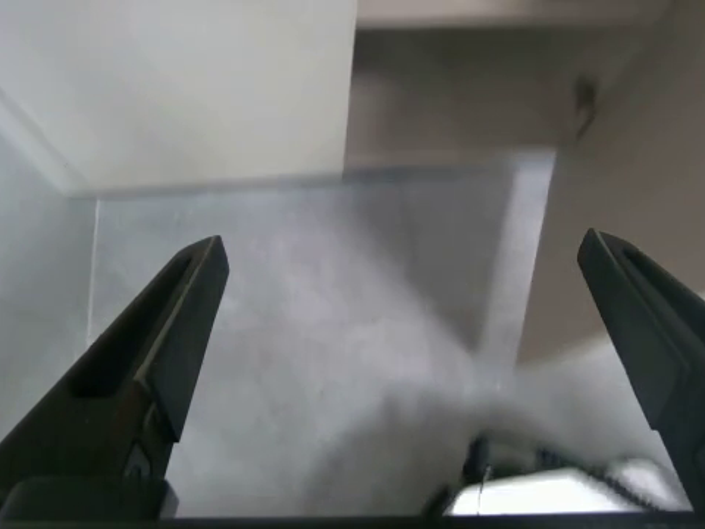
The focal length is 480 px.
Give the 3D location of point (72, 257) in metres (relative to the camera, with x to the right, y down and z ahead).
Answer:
(-0.417, -0.010, 0.725)

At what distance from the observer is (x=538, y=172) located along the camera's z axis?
0.925m

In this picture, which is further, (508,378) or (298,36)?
(508,378)

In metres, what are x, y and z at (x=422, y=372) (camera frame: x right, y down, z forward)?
(0.117, 0.179, 0.791)

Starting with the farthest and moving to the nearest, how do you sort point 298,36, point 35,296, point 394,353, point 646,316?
point 394,353 → point 35,296 → point 298,36 → point 646,316

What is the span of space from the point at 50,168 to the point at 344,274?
452 mm

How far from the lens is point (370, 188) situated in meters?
0.874

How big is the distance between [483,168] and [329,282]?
37.5 centimetres

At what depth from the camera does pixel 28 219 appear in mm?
633

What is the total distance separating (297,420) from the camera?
2.471 feet

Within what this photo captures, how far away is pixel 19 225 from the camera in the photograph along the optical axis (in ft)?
2.018

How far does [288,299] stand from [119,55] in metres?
0.431

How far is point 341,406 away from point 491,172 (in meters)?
0.516

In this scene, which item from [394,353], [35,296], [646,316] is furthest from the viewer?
[394,353]

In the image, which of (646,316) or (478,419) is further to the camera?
(478,419)

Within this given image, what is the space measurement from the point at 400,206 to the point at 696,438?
798 mm

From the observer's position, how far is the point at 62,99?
535mm

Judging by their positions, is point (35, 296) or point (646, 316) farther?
point (35, 296)

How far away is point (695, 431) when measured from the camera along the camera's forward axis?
0.084m

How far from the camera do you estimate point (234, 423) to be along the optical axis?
74.3 centimetres

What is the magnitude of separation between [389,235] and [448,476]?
1.350 feet

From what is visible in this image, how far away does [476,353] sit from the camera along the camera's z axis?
2.649 ft

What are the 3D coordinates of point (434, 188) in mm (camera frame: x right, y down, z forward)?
(153, -141, 889)
